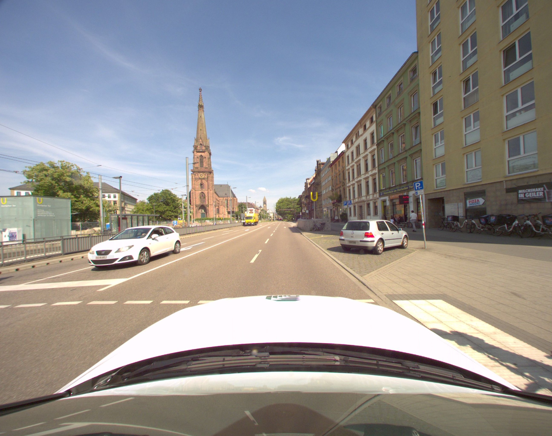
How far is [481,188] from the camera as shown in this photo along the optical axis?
14126 mm

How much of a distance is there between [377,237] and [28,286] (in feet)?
35.7

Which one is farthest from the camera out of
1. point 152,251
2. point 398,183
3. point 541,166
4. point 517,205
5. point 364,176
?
point 364,176

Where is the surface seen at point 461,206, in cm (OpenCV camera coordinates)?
(1384, -79, 1573)

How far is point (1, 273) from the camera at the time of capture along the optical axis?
7404mm

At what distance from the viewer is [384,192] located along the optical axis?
27.3m

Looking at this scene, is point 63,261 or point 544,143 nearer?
point 63,261

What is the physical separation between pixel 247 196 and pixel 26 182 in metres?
59.9

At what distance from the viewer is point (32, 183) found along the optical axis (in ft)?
182

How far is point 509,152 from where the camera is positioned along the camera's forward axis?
12633 millimetres

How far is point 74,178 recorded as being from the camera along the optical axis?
2497 inches

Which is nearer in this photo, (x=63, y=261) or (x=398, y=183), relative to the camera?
(x=63, y=261)

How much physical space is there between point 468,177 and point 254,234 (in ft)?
59.9

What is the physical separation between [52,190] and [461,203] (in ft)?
286

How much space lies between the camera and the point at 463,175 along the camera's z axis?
50.6 feet

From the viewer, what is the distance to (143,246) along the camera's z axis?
748 cm

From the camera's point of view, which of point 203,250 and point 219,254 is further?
point 203,250

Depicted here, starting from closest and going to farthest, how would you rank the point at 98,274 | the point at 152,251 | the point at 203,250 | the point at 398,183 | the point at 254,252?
the point at 98,274 → the point at 152,251 → the point at 254,252 → the point at 203,250 → the point at 398,183

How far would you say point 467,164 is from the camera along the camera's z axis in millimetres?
15265

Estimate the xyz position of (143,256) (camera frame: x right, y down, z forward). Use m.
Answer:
(-4.92, 1.41, 7.45)

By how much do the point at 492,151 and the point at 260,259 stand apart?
53.8 feet

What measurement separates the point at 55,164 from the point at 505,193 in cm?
9247

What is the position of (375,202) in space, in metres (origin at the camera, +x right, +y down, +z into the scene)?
(14.37, -2.04, 30.91)
